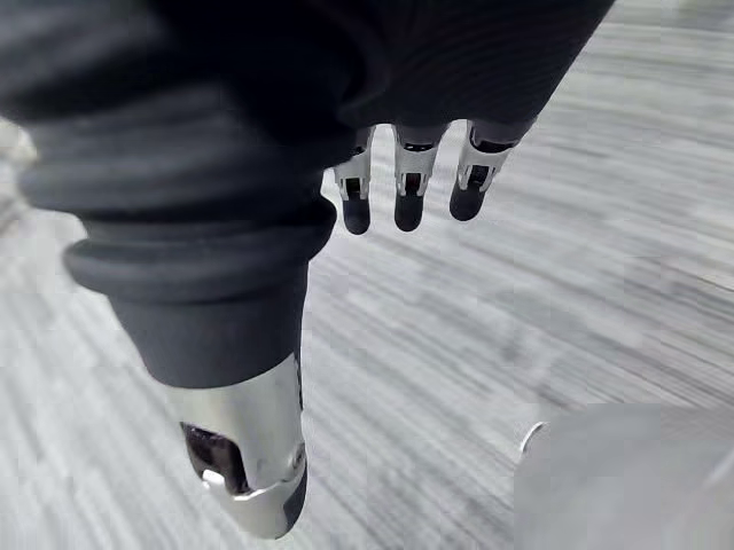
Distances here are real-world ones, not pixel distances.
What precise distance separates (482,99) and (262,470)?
0.260 ft

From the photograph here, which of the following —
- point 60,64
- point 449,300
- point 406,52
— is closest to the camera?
point 60,64

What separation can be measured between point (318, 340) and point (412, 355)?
0.198m

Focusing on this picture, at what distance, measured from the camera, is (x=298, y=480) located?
7.5cm

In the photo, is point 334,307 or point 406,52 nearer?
point 406,52

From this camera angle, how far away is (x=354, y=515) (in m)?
0.552

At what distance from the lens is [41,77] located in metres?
0.030

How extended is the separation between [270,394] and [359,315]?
0.651 m

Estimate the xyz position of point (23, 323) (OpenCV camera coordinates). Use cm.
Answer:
(-106.3, 11.3, 109.8)

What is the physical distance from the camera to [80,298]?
103.5 cm

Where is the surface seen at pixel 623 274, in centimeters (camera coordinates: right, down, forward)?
(43.0, -2.3, 55.8)

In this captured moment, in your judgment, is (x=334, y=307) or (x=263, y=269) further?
(x=334, y=307)

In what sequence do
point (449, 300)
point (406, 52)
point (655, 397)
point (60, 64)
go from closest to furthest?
1. point (60, 64)
2. point (406, 52)
3. point (655, 397)
4. point (449, 300)

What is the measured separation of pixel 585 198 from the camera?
2.069 ft

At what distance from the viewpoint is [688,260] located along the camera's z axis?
1.748 ft

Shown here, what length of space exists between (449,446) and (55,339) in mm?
1122

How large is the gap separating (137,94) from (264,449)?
0.057 metres

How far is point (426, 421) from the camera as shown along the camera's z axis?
0.574 metres

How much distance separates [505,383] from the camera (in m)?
0.556

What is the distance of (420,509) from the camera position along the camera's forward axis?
1.721 feet

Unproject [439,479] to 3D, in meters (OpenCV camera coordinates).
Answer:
(0.128, 0.294, 0.532)

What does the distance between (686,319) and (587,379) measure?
166mm
